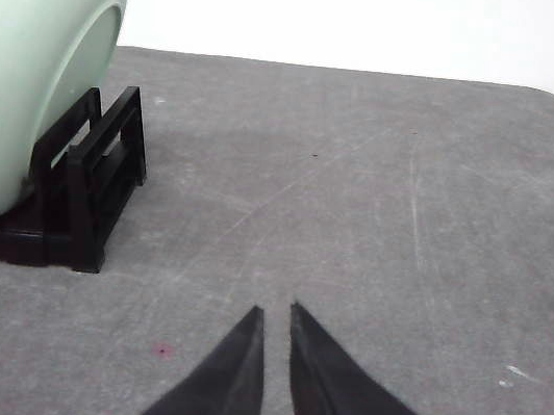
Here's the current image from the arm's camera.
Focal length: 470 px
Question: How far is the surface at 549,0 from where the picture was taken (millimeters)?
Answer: ~645mm

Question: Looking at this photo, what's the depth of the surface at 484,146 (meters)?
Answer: ~0.515m

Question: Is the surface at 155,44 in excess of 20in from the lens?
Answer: yes

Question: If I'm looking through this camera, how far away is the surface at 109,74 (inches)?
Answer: ~22.9in

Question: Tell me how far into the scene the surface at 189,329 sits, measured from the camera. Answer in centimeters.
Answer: ~26.2cm

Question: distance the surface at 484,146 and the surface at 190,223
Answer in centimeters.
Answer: ~34.5cm

